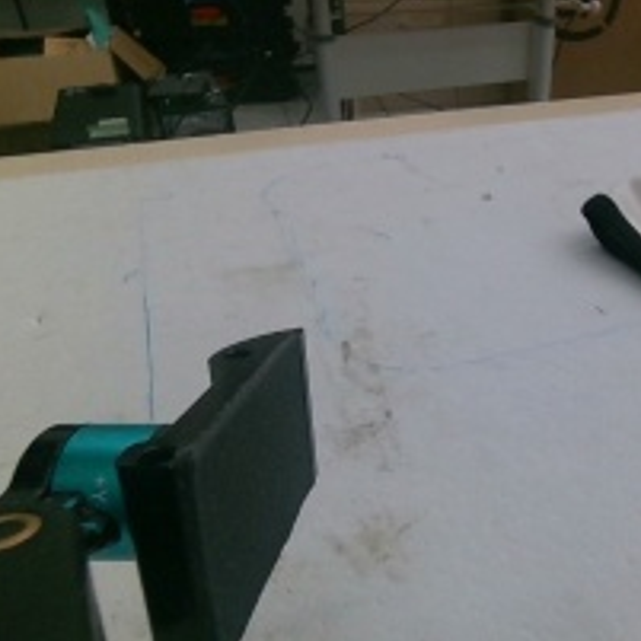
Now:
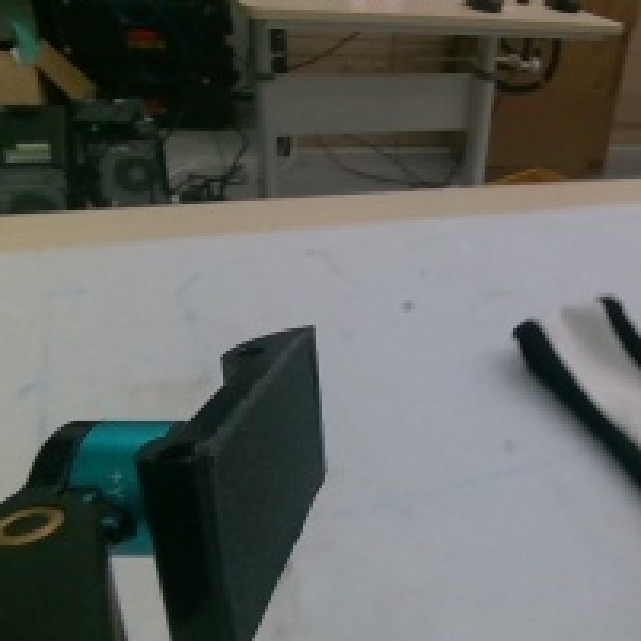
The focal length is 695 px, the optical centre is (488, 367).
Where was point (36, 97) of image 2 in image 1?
[112, 77]
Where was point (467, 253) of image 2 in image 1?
[542, 151]
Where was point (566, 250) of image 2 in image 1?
out of view
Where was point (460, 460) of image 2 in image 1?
[550, 323]
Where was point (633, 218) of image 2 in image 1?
out of view
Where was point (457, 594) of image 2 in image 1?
[555, 435]
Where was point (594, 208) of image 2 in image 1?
out of view
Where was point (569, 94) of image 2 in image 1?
[631, 36]
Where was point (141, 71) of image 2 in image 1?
[207, 48]
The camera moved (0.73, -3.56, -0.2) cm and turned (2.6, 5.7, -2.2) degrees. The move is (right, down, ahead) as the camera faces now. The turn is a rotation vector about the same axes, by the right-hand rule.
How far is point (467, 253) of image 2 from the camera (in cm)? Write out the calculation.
In image 1: (542, 151)
Lens distortion: small
Without the rotation = (542, 151) rotated by (-2.6, -5.7, 2.2) degrees = (480, 187)
Disparity in y = 187 − 253 = -66 px
Pixels from centre = 187 − 367 = -180 px
Depth = (focal length × move down − pixels from centre × move ahead) / disparity = (695 × (-3.56) − (-180) × (-0.2)) / (-66) = (-2474.2 − 36) / (-66) = -2510.2 / (-66) = 38.0 cm
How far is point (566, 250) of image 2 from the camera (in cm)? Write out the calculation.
In image 1: out of view, so can't triangulate
Estimated depth ≈ 39.2 cm
